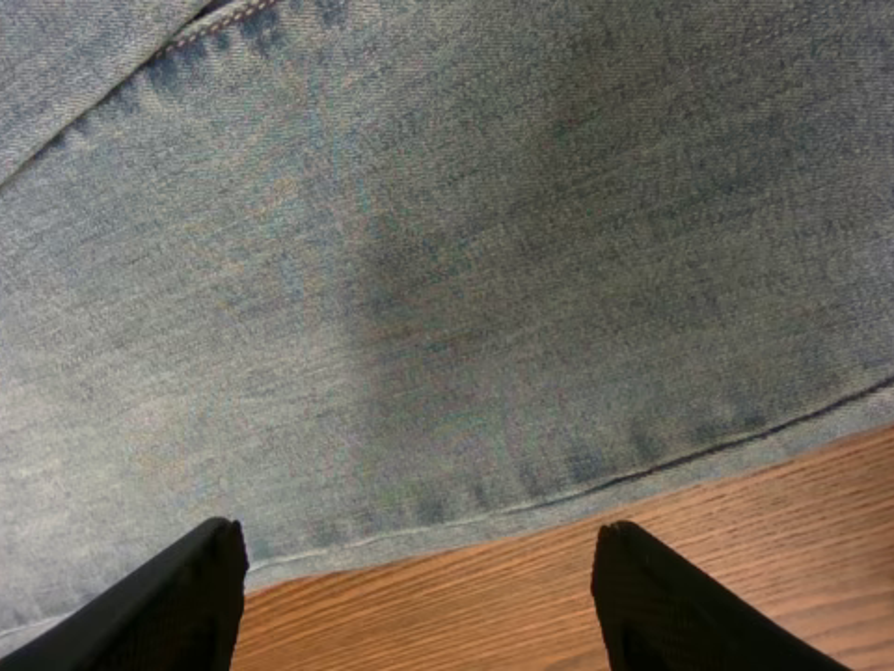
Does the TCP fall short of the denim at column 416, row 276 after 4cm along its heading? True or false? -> True
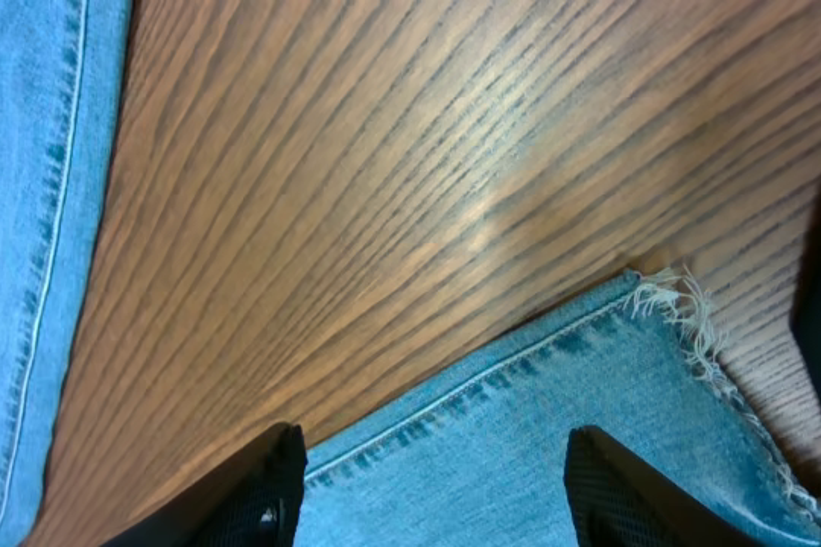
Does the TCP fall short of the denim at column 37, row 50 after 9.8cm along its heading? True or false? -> True
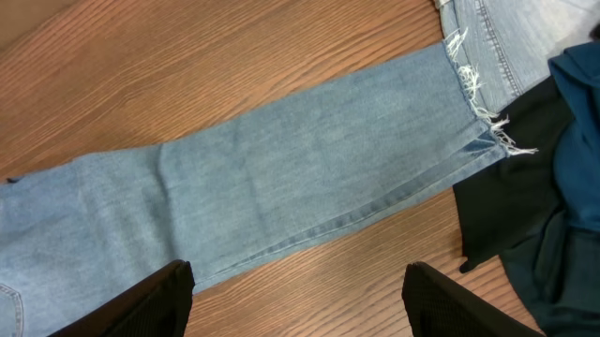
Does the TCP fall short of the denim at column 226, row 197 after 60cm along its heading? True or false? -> False
